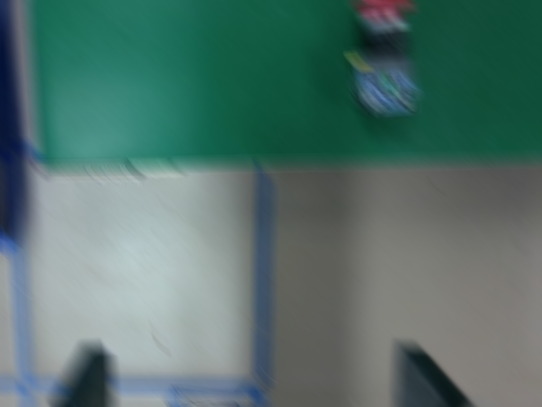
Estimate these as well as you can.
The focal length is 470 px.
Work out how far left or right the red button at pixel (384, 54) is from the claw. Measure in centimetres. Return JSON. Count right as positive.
{"right_cm": 10.4}
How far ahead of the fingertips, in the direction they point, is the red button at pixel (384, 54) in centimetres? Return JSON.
{"estimate_cm": 19.9}
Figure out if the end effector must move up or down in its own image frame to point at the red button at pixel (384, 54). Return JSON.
{"estimate": "up"}
